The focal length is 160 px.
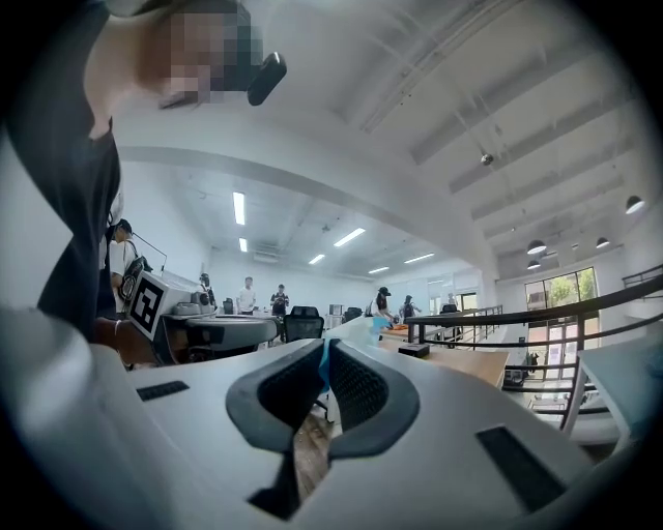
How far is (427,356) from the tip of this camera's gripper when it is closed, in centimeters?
133.6

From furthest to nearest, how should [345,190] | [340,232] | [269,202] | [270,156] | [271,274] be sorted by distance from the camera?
[271,274] > [340,232] > [269,202] > [345,190] > [270,156]

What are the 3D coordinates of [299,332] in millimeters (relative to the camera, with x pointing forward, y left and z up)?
(1854, 388, -900)

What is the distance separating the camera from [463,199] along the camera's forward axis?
316.9 centimetres

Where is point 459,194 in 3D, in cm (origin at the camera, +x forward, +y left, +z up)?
(302.1, -319.2, 168.5)

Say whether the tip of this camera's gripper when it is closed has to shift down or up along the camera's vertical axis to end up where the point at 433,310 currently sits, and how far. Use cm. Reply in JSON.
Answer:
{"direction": "down", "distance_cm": 185.2}

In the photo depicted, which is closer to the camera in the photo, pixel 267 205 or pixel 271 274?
pixel 267 205

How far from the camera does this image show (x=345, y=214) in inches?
169.96

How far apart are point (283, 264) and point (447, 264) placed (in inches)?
275.98

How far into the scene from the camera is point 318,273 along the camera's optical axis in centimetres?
753.1

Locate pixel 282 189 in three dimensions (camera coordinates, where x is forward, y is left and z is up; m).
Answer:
(3.254, 1.090, 1.633)

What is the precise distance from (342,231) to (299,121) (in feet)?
12.96

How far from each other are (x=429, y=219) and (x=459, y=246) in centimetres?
125.1

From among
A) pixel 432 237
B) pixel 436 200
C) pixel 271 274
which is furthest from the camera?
pixel 271 274

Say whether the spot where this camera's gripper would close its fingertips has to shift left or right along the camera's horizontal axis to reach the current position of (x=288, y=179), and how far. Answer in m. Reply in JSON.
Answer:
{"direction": "left", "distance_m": 0.382}

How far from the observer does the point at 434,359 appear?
896 millimetres

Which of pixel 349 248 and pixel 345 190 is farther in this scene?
pixel 349 248

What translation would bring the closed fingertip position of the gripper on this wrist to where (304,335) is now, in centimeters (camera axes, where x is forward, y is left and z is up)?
(174.8, 32.9, -88.9)

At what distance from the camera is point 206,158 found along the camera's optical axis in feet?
3.29

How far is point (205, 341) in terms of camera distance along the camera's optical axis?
12.1cm

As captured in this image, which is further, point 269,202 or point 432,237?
point 269,202

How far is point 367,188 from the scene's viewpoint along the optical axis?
1.62 m

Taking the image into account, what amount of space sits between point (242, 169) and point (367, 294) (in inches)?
307.93

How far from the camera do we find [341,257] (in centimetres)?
749.8

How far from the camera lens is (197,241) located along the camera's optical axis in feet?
14.36

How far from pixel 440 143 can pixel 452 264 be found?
195.91 inches

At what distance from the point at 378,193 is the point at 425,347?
1.63 meters
